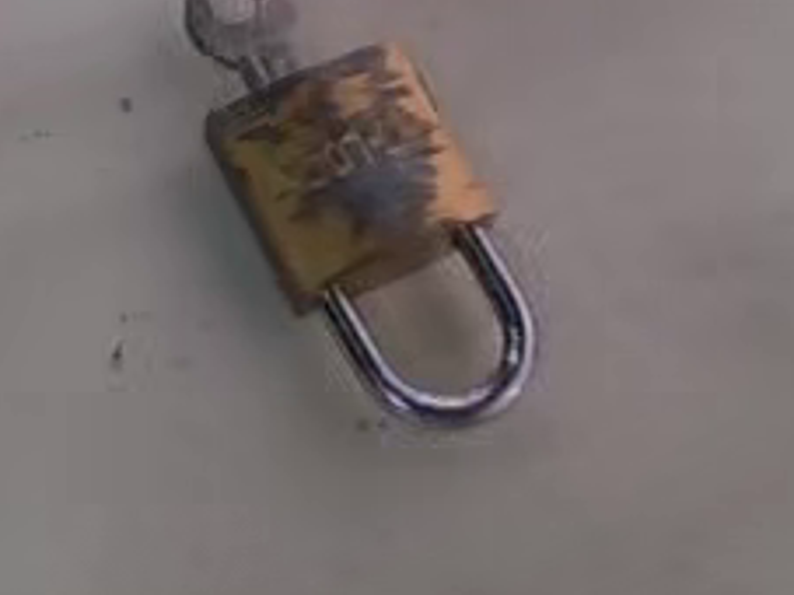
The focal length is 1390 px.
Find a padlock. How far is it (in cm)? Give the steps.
Pixel: (358, 190)
Opposite edges: (261, 239), (454, 140)
Span in the image = √((454 - 261)² + (239 - 140)²) = 217 px
True span ≈ 2.2 cm
Depth = focal length · true span / span in the image = 1390 · 2.2 / 217 = 14.1 cm
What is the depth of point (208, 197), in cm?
14.3
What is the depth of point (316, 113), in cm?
14.1
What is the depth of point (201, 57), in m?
0.149
